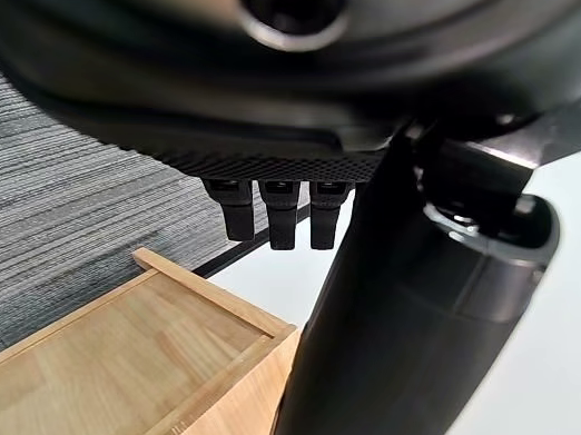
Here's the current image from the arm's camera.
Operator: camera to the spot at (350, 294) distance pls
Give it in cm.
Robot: ~6cm.
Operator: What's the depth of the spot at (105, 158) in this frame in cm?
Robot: ~62cm.
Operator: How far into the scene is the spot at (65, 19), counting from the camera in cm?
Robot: ~5cm.
